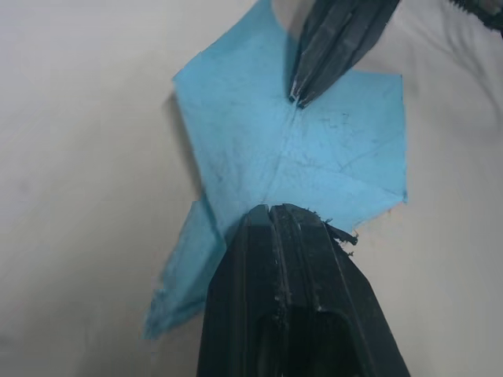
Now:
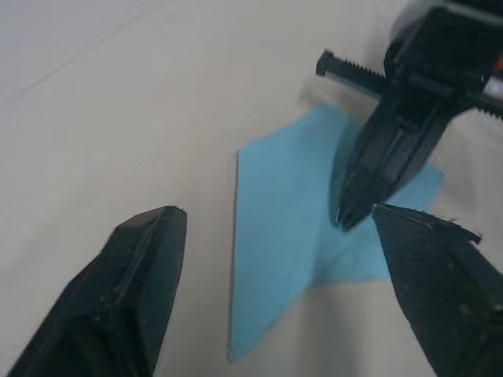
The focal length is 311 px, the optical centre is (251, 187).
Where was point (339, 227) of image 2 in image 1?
moved
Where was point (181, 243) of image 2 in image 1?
on the gripper
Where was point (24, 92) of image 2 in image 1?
out of view
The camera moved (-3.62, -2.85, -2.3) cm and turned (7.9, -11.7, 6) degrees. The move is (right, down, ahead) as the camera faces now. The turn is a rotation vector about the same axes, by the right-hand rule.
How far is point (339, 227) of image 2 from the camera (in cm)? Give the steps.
Match in image 1: it moved, so can't triangulate
Depth by eye ≈ 14.2 cm
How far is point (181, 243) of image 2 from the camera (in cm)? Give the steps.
Match in image 1: it moves with the camera, so can't triangulate
Depth by eye ≈ 9.4 cm
